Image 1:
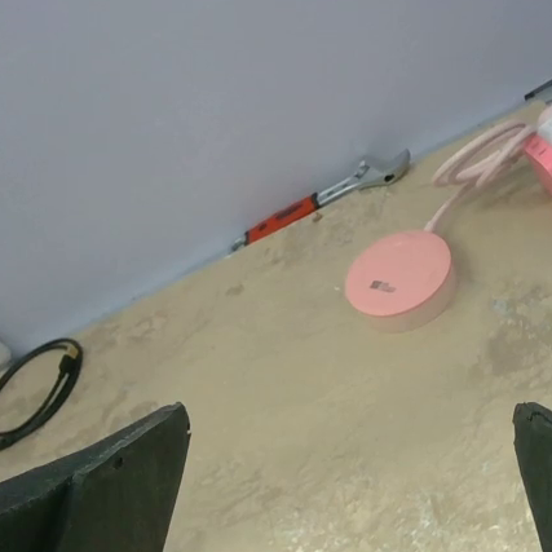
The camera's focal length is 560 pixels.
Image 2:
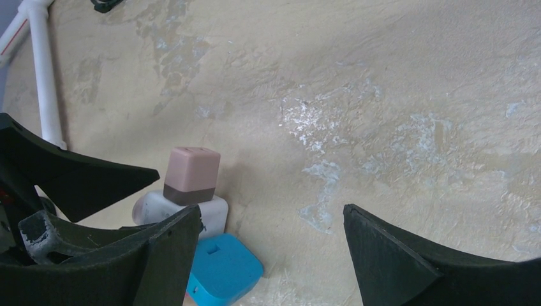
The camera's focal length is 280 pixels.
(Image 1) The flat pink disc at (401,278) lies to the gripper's right.
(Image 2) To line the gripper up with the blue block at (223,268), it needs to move 39 mm left.
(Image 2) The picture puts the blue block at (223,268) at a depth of 219 mm.
